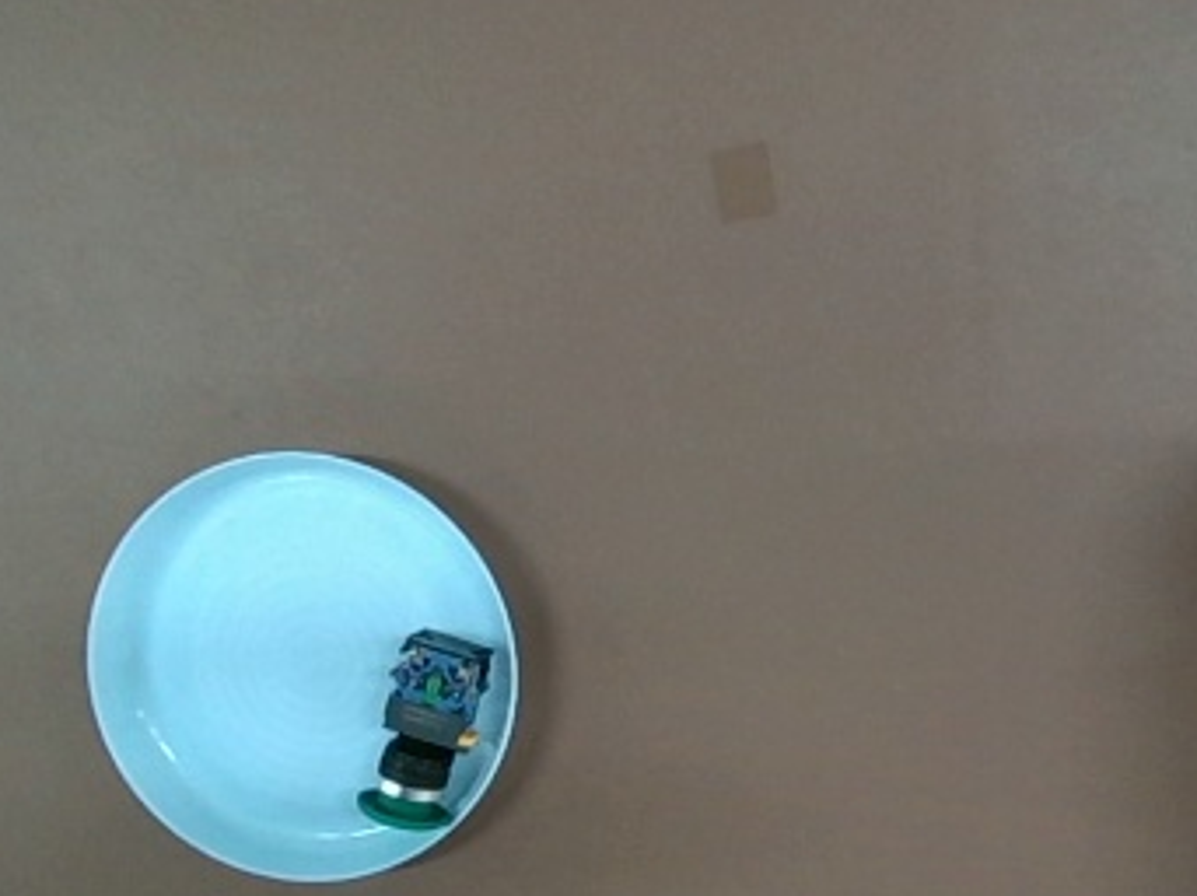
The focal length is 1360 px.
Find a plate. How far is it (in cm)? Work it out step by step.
Pixel: (236, 659)
Opposite edges: (85, 666), (519, 666)
Size in pixels = 519 - 85 = 434 px
True size: about 18.7 cm
Distance = focal length * true size / size in pixels = 1360 * 18.7 / 434 = 58.6 cm
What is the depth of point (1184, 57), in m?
0.544
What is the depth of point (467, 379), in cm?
57.4
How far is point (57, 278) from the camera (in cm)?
57.9
